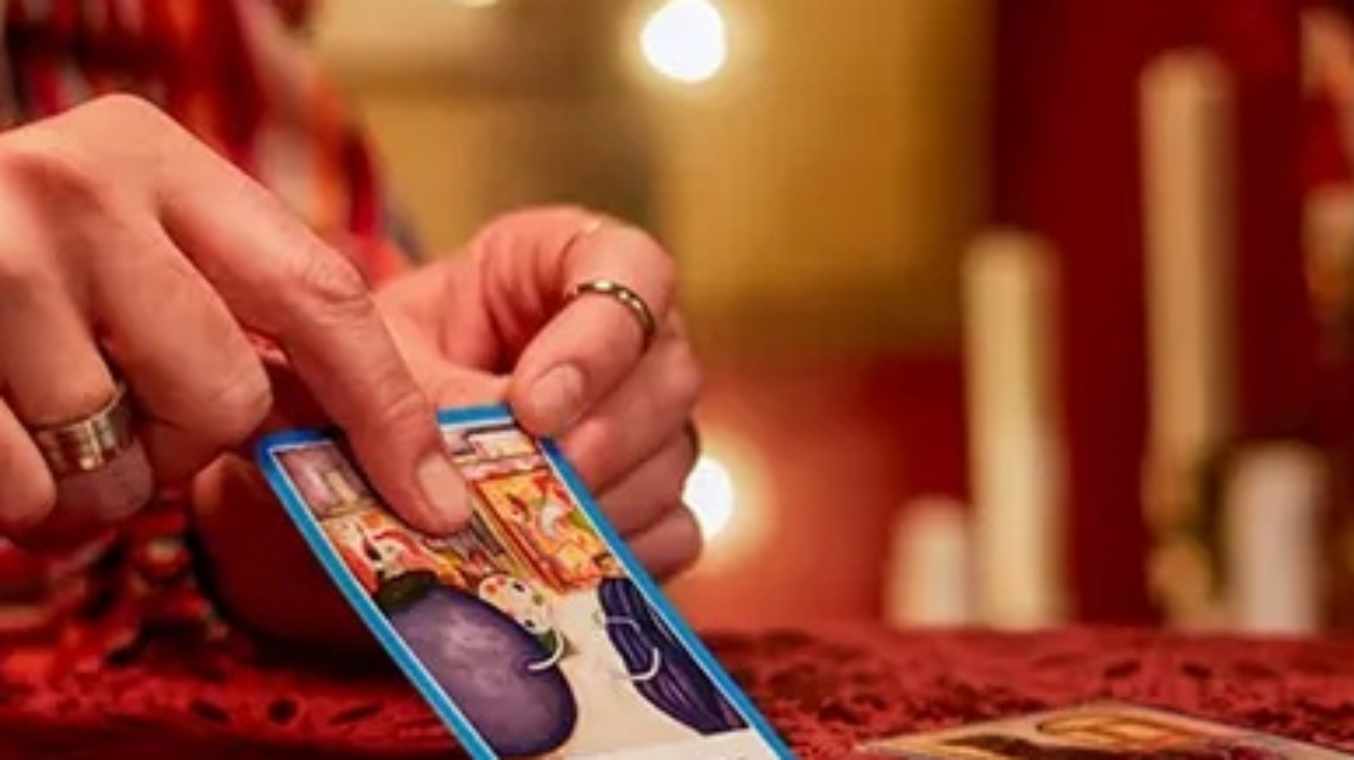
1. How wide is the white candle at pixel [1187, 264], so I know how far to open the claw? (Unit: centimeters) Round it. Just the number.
3
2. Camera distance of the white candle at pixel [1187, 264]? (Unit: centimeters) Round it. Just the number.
164
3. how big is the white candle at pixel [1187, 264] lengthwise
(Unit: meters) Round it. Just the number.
0.15
